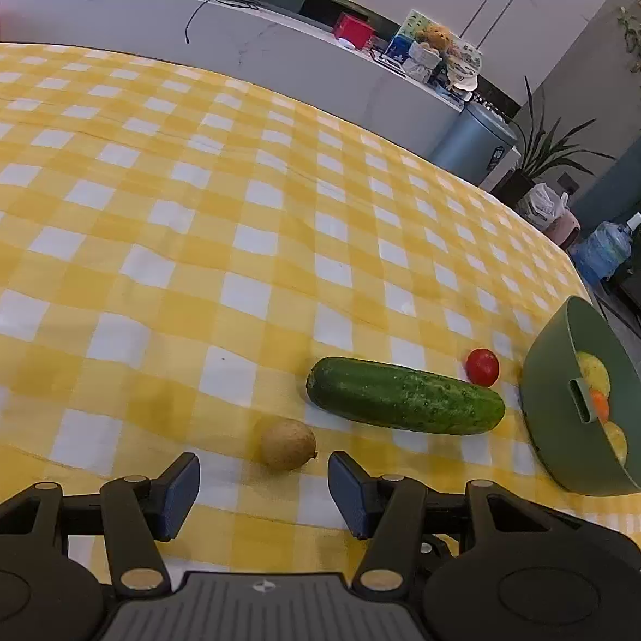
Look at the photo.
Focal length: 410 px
the small brown fruit seen at column 287, row 443 measured width (centimeters)	3
